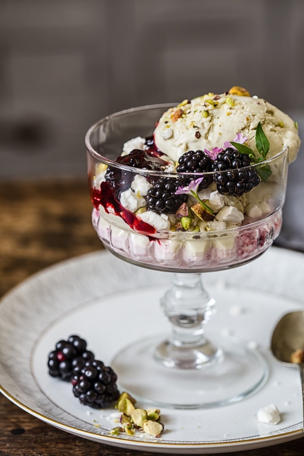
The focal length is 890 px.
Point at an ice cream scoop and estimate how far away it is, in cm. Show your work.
Pixel: (224, 125)
Opposite edges: (155, 127), (296, 123)
Size in the image = sqrt((296 - 155)^2 + (127 - 123)^2) = 141 px
Actual size ≈ 6.5 cm
Distance = focal length * actual size / size in the image = 890 * 6.5 / 141 = 41.0 cm
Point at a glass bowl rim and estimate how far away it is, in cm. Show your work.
Pixel: (153, 171)
Opposite edges: (84, 137), (287, 152)
Size in the image = sqrt((287 - 84)^2 + (152 - 137)^2) = 204 px
Actual size ≈ 9.0 cm
Distance = focal length * actual size / size in the image = 890 * 9.0 / 204 = 39.3 cm
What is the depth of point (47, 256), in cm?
56.9
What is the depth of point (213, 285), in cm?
53.4
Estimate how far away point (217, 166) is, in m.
0.378
